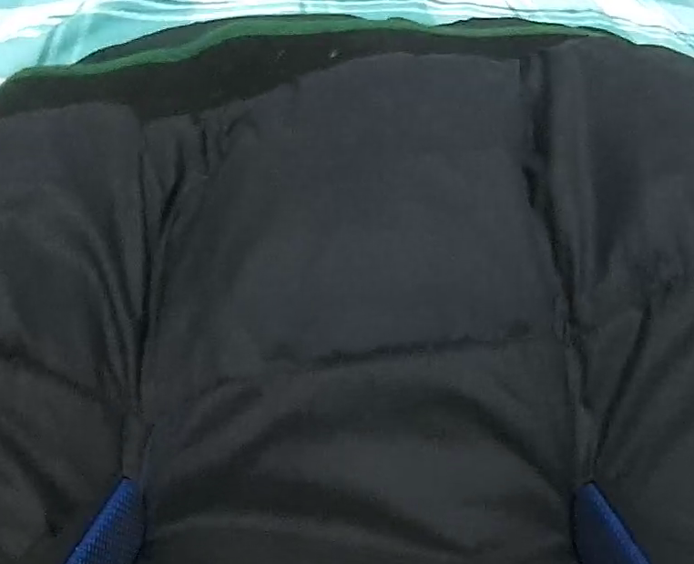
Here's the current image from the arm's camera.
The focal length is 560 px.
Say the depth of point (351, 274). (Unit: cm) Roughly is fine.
roughly 12 centimetres
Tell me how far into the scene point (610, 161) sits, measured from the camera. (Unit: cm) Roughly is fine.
roughly 13 centimetres
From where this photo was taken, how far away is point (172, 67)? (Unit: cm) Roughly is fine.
roughly 18 centimetres
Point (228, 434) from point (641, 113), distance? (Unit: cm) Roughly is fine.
roughly 14 centimetres
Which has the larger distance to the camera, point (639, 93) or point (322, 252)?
point (639, 93)
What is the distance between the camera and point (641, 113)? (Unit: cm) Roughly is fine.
roughly 14 centimetres
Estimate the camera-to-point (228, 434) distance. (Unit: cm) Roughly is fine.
roughly 10 centimetres
